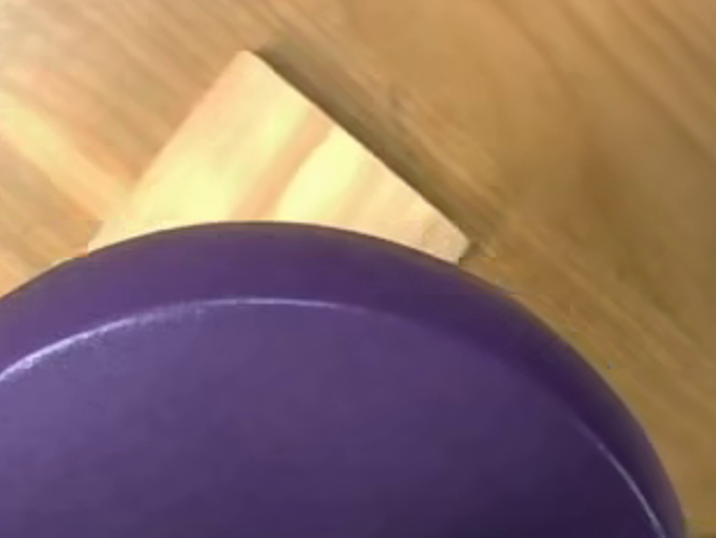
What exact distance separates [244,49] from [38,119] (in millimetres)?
66

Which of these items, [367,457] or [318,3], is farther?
[318,3]

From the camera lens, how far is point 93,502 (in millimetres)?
64

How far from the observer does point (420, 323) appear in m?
0.066

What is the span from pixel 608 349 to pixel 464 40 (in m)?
0.106

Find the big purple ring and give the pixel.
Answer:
(249, 355)

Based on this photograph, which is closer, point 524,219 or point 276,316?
point 276,316

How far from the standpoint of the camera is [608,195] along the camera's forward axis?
282 mm

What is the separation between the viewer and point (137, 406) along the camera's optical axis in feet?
0.209

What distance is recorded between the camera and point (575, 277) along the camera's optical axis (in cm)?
28.6

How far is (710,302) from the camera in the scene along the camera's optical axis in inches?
11.51

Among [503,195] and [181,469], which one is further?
[503,195]

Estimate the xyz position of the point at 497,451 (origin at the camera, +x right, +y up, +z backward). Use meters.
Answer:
(0.010, -0.014, -0.068)

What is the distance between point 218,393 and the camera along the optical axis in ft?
0.210

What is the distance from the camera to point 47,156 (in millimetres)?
260

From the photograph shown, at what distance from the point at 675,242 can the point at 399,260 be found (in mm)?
233

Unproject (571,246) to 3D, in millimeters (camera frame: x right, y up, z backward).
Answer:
(64, 6, -284)
